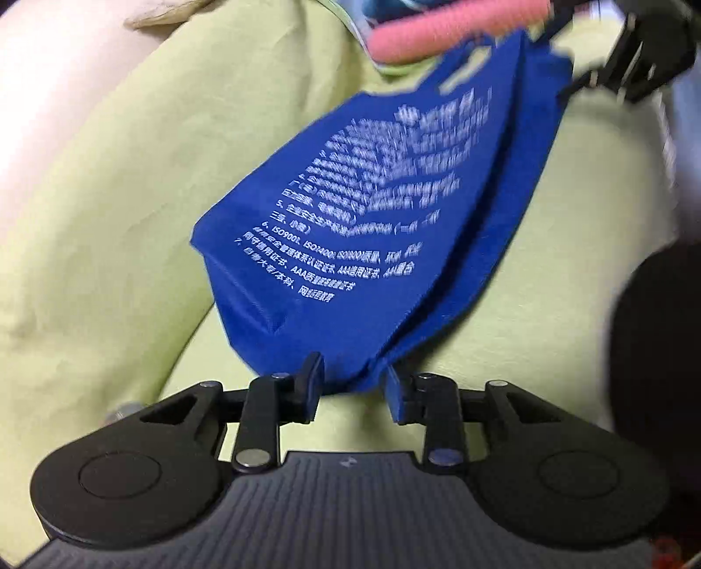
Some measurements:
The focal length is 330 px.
The camera is separated from the yellow-green cover at (110,197) by 414 mm.
From the lens, point (569,400) is about 128 mm away.
Point (139,72) lies at roughly 415 mm from the camera.
The range from the camera to point (574,224) is 171 mm.
